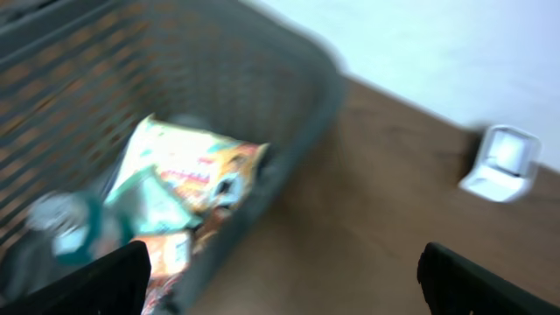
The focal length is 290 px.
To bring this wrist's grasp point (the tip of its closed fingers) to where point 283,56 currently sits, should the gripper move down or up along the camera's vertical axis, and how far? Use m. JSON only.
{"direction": "up", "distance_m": 0.141}

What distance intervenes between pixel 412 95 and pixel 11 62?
65.9cm

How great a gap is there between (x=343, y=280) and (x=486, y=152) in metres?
0.349

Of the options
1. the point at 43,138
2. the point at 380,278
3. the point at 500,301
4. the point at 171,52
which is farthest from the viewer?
the point at 380,278

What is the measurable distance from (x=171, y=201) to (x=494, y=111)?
0.630 meters

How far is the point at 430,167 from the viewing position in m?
0.571

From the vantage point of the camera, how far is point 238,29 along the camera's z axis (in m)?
0.314

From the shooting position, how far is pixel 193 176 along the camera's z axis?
42.8 centimetres

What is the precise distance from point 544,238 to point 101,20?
79.3 centimetres

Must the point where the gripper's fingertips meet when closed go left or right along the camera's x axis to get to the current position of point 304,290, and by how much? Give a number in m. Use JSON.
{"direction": "right", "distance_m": 0.036}

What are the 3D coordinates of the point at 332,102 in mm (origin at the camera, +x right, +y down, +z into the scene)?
(45, -50, 256)

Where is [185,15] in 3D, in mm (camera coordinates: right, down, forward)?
(-117, -174, 344)

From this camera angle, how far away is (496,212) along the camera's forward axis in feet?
1.769

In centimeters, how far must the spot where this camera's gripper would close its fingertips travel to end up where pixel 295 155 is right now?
14.1

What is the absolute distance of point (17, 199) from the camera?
34.6 centimetres

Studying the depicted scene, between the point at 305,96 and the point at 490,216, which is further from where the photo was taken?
the point at 490,216

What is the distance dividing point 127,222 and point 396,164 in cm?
48.4

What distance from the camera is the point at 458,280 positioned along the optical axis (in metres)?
0.074

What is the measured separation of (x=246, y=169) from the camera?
0.422 meters

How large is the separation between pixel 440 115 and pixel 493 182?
189 millimetres

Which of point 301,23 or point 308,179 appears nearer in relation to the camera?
point 308,179

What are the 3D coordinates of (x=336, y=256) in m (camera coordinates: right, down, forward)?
(0.089, 0.162, 0.466)

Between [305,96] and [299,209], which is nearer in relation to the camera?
[305,96]

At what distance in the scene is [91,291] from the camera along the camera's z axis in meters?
0.068

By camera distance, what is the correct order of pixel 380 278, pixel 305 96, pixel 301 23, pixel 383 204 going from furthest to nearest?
pixel 301 23 > pixel 383 204 > pixel 380 278 > pixel 305 96

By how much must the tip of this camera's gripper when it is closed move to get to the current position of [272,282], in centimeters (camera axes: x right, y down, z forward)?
(-1.4, 15.7, 34.1)

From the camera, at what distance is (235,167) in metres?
0.419
